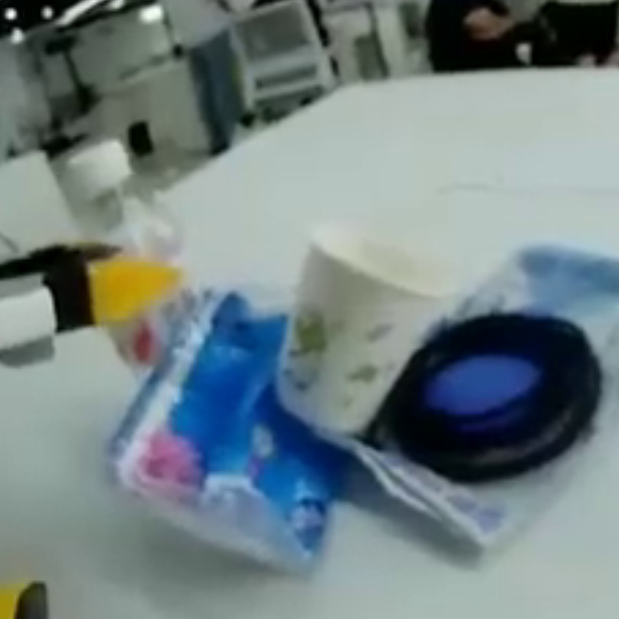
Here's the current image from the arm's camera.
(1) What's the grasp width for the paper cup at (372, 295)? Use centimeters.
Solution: Roughly 5.4cm.
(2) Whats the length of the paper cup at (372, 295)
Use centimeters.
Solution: Roughly 8.9cm.
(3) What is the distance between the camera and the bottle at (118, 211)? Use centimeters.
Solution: Roughly 26.3cm.
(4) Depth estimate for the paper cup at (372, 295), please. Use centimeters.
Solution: Roughly 24.0cm.
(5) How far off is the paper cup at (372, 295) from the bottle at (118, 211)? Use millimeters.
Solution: Roughly 136mm.
